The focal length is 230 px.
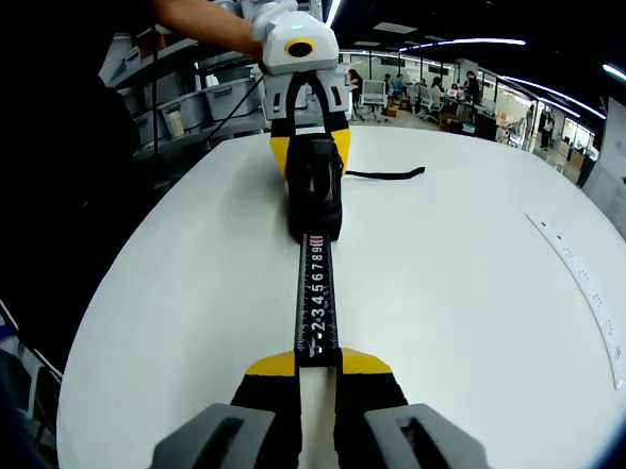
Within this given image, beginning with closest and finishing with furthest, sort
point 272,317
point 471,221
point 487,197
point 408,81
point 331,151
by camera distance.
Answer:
point 272,317 → point 331,151 → point 471,221 → point 487,197 → point 408,81

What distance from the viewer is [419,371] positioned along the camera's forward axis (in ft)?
0.345

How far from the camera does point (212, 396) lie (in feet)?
0.331

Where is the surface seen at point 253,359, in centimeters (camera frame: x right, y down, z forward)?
(-3.8, 7.8, 12.1)

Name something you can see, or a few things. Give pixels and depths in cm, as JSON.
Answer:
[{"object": "blade", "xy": [317, 291], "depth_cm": 14.7}, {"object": "case", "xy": [315, 190], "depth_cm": 17.4}]

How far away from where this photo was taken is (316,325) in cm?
12.9

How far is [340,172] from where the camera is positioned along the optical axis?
0.644 ft

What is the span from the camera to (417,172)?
29.7 cm

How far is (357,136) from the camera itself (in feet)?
1.560

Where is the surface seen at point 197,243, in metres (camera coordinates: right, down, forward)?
(-0.123, 0.008, 0.217)

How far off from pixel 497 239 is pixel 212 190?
1.249 feet

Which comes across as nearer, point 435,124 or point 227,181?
point 227,181

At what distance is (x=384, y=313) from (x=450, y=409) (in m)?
0.082

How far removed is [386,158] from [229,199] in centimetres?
26.0

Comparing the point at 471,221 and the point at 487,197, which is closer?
the point at 471,221

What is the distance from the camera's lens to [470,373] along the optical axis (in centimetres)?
9.5

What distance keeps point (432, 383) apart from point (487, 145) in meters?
0.717

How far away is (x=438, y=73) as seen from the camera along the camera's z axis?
161.31 inches
